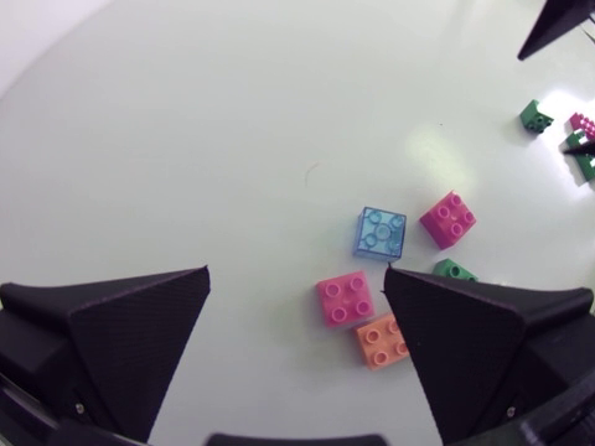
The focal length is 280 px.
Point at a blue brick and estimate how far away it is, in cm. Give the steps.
Position in the image: (382, 232)
Edges: (376, 259), (384, 211)
Apparent size = sqrt((384 - 376)**2 + (259 - 211)**2) = 49 px
Actual size ~ 3.3 cm
Distance = focal length * actual size / apparent size = 280 * 3.3 / 49 = 18.9 cm
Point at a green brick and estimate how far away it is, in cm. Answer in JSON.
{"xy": [454, 268], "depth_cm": 16.8}
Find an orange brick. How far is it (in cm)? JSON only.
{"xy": [382, 341], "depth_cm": 15.6}
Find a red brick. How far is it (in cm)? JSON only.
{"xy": [346, 299], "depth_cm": 16.7}
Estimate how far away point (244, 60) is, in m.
0.27
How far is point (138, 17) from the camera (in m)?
0.33
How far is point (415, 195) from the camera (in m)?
0.21
